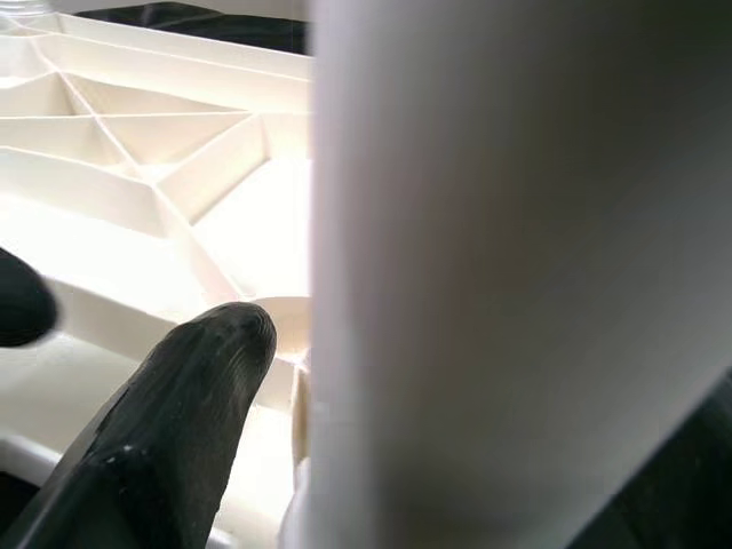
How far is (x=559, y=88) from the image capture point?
0.05 m

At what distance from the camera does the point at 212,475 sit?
6.8 cm

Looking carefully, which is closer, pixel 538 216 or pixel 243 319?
pixel 538 216

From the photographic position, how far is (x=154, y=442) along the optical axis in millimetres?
58

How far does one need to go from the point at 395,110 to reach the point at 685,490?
0.07 m

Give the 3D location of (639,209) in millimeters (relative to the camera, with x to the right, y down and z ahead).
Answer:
(33, -7, 55)

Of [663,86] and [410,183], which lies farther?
[410,183]

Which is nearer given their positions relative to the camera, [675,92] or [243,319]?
[675,92]

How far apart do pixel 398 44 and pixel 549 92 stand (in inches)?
1.41

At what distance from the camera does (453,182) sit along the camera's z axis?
0.211 ft

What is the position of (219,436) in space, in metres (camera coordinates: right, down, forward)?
(-0.023, 0.026, 0.072)

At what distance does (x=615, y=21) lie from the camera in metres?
0.05

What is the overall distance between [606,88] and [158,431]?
0.07m

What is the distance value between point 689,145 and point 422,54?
0.129 ft

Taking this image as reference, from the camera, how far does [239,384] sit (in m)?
0.08

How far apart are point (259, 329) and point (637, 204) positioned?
6.4cm

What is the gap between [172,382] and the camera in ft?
0.20

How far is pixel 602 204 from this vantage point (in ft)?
0.18

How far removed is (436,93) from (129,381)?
0.229 feet

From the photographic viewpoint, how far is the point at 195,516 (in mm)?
63

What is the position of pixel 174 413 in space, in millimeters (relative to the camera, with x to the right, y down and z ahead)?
(-25, 19, 61)
